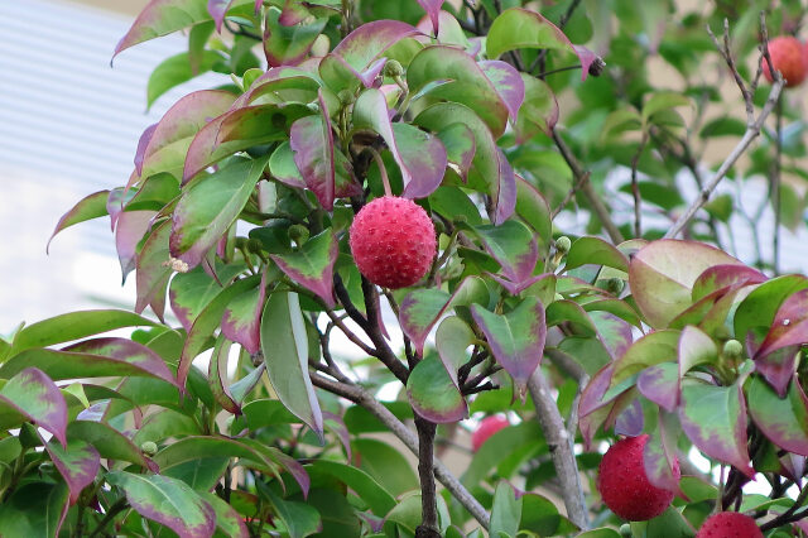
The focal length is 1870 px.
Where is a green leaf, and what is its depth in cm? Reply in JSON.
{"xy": [75, 327], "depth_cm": 50.7}
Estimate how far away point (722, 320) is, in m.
0.450
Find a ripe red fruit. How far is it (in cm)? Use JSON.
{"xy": [393, 241], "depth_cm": 45.5}
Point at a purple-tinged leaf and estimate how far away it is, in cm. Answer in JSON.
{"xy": [289, 358], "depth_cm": 47.8}
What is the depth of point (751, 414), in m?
0.436
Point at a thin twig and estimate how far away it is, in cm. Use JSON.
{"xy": [749, 126], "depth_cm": 64.6}
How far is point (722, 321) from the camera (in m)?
0.450
